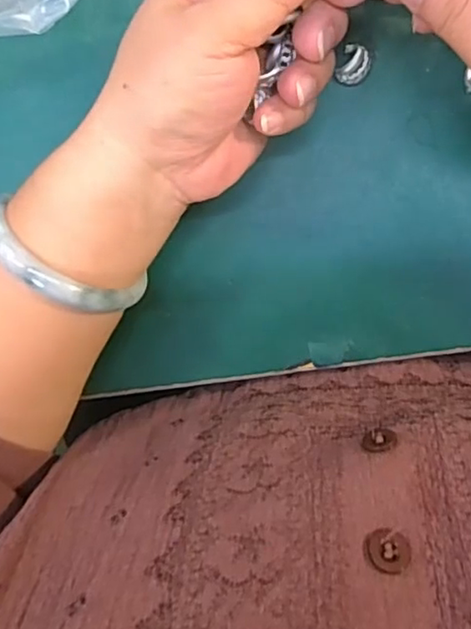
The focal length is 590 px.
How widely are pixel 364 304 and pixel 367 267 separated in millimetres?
17

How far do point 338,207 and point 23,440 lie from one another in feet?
0.546

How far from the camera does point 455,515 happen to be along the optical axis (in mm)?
194

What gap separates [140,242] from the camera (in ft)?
0.761

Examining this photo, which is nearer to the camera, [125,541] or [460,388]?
[125,541]

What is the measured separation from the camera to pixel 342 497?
0.654 ft

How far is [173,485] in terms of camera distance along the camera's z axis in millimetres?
226

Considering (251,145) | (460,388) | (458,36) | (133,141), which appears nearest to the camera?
(458,36)

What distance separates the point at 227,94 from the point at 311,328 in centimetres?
12.4

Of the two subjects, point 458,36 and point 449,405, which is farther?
point 449,405

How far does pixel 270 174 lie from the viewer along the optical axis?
0.886 feet

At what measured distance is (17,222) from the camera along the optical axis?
8.80 inches

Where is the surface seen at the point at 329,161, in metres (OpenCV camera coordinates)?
(0.044, -0.072, 0.266)

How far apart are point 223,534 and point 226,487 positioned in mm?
19

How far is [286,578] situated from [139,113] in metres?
0.153

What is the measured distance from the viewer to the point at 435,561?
0.618ft

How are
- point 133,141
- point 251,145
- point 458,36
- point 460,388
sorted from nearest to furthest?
point 458,36, point 133,141, point 251,145, point 460,388

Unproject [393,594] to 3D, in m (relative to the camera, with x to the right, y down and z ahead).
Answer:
(0.048, 0.081, 0.184)

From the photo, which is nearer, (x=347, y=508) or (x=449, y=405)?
(x=347, y=508)

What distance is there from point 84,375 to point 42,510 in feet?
0.186

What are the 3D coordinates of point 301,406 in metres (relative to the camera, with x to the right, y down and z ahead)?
(0.029, 0.037, 0.256)

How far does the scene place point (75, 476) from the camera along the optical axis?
0.264 m

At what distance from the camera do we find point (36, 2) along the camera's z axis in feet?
0.731
